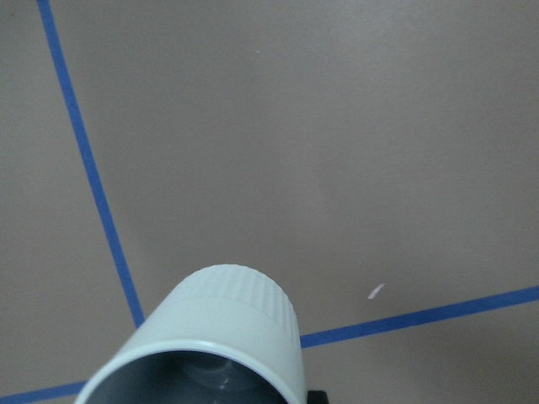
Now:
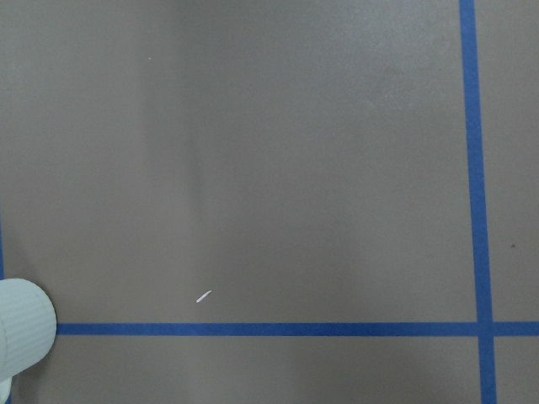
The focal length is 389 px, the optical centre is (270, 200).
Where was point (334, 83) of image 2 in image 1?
[476, 37]
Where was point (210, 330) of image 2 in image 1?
[388, 324]
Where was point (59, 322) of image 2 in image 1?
hidden
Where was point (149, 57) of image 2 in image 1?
[258, 50]
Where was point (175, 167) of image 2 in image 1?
[313, 162]
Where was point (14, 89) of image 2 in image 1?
[109, 115]
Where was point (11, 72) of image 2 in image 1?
[100, 98]
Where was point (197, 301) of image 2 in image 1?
[369, 298]
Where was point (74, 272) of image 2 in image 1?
hidden
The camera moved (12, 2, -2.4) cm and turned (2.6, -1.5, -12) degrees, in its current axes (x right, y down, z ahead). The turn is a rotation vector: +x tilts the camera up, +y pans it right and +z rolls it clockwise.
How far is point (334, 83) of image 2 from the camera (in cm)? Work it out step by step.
Same point in image 1: (476, 37)
Lens distortion: small
Corrected for the turn = (476, 37) rotated by (-2.6, 1.5, 12) degrees = (514, 102)
Disparity in x = 514 - 334 = 180 px
Pixels from centre = 514 - 270 = 244 px
Depth = (focal length * move right - pixels from centre * move ahead) / disparity = (389 * 12 - 244 * (-2.4)) / 180 = (4668 - (-585.6)) / 180 = 5253.6 / 180 = 29.2 cm
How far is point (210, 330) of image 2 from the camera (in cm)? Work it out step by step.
Same point in image 1: (388, 324)
Lens distortion: small
Corrected for the turn = (388, 324) rotated by (-2.6, 1.5, 12) degrees = (370, 368)
Disparity in x = 370 - 210 = 160 px
Pixels from centre = 370 - 270 = 100 px
Depth = (focal length * move right - pixels from centre * move ahead) / disparity = (389 * 12 - 100 * (-2.4)) / 160 = (4668 - (-240)) / 160 = 4908 / 160 = 30.7 cm
